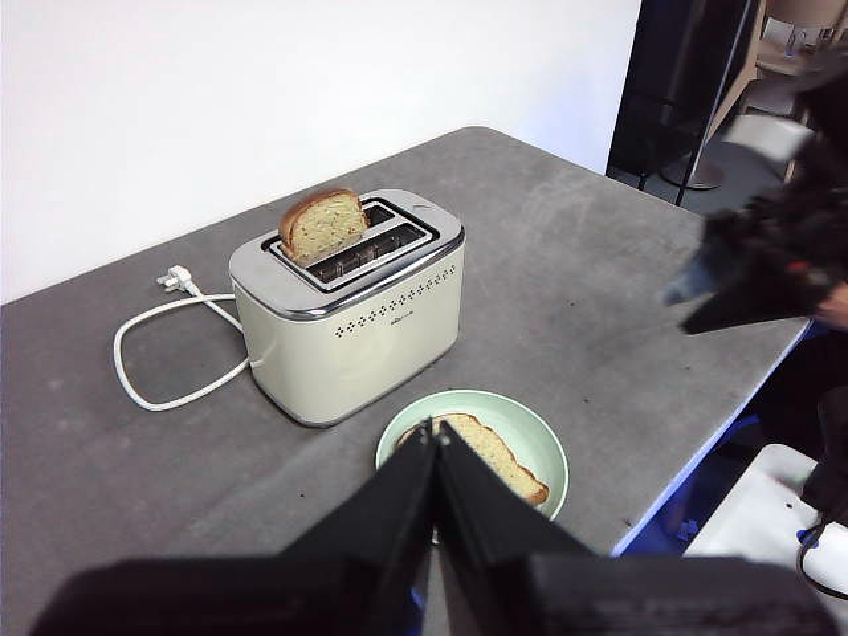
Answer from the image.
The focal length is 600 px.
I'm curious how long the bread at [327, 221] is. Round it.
10 cm.
